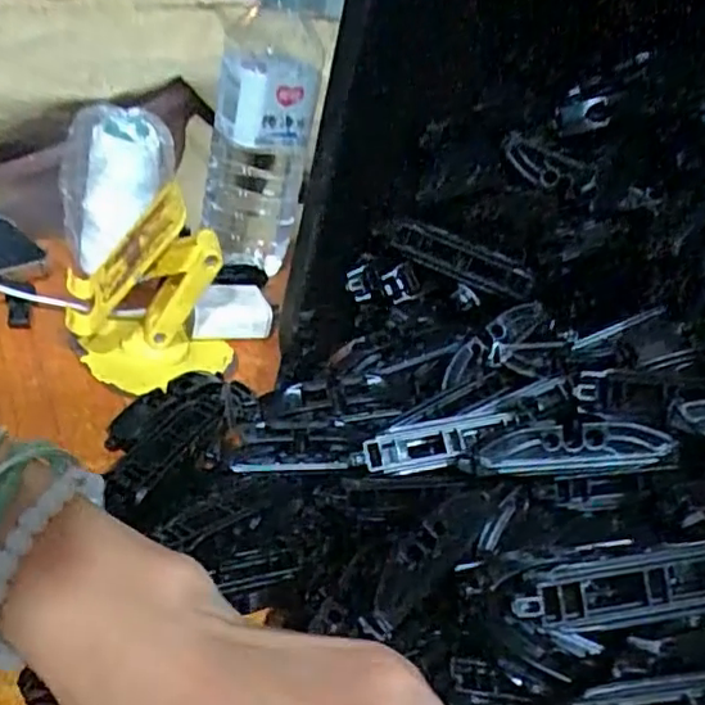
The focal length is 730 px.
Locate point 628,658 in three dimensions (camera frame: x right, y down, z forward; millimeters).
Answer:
(78, 88, 217)

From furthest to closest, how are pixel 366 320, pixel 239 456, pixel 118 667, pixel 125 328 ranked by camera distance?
pixel 125 328, pixel 366 320, pixel 239 456, pixel 118 667

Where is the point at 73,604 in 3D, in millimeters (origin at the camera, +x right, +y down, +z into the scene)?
(-78, 70, 196)

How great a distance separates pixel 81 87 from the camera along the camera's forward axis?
0.767m

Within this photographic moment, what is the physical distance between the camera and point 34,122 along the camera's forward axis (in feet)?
2.448

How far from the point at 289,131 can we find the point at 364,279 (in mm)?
165

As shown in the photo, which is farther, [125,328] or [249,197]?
[249,197]

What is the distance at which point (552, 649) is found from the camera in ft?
0.779

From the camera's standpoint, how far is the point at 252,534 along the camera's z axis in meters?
0.300

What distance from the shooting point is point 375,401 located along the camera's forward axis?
354mm

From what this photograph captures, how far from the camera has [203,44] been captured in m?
0.824

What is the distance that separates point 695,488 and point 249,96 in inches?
13.91

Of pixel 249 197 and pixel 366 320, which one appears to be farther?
pixel 249 197

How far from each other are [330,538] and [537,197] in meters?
0.219

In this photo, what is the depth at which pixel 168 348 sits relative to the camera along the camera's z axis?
1.416ft

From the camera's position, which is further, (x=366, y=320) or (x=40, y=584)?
(x=366, y=320)

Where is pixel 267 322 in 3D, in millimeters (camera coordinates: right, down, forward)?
(-56, -19, 474)

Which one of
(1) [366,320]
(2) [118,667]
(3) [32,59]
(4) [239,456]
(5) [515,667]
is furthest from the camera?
(3) [32,59]

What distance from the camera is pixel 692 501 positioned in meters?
0.281

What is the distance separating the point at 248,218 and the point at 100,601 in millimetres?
367

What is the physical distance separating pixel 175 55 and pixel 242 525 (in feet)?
2.198

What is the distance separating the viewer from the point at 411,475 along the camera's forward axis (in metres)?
0.309

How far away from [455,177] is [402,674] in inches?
11.34
